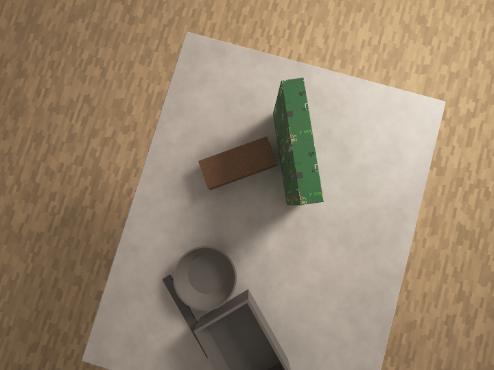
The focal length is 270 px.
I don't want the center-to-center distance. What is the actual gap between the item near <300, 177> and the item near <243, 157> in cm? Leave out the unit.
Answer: 1.2
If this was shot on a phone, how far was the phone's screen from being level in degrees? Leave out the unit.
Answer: 4
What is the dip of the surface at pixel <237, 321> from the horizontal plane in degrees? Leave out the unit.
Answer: 0
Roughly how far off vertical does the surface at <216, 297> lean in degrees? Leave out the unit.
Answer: 38
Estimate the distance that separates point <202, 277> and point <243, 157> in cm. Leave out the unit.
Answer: 28.5
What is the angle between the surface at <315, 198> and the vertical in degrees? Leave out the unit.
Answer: 90
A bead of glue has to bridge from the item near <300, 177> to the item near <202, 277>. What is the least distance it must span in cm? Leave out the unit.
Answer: 17.1
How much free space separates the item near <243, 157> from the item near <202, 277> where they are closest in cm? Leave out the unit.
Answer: 12.3
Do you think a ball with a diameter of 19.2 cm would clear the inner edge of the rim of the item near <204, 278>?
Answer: Nope
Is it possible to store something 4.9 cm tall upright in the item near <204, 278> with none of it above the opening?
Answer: Nope
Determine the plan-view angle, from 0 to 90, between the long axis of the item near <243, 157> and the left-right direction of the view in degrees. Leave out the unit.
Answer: 20
